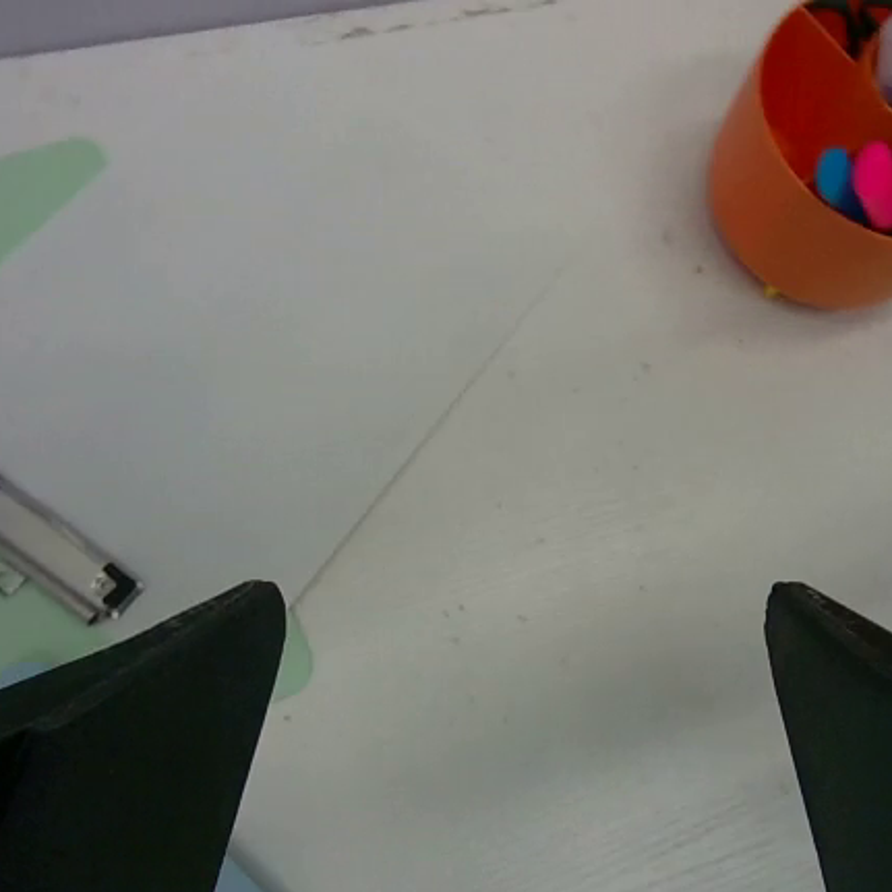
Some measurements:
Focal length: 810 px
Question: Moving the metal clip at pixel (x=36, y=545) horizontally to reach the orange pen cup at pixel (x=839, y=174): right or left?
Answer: right

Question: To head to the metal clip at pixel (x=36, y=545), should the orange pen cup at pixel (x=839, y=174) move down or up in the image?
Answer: down

